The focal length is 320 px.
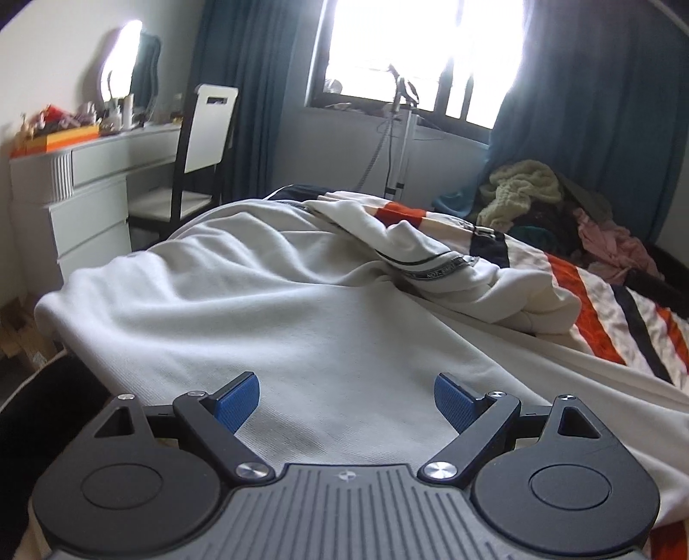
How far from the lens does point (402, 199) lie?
1.700m

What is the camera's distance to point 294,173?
69.86 inches

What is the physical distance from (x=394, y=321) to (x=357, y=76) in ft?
5.992

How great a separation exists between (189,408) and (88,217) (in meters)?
1.122

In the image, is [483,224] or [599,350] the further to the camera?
[483,224]

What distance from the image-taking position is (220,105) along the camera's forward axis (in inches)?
42.06

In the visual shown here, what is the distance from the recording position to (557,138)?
4.320 feet

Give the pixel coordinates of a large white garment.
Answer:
(276, 319)

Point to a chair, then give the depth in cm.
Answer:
(203, 142), 109.1 cm

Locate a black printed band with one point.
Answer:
(439, 272)

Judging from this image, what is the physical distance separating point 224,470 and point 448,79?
202.5 cm

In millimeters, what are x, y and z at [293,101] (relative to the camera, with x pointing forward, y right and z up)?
(1572, -317, 1147)

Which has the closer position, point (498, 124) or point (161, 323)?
point (161, 323)

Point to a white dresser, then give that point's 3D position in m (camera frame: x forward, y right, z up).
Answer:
(91, 203), at (0.775, -0.857, 0.325)

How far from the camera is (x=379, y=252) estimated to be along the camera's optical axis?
389 mm

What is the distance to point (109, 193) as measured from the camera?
848mm

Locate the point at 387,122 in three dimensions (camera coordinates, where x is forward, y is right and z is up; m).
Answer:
(1.409, 0.194, 0.881)

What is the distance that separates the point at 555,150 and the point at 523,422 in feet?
6.152

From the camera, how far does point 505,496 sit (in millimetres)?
49

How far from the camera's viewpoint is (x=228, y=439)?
72 mm

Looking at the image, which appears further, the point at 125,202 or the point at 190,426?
the point at 125,202
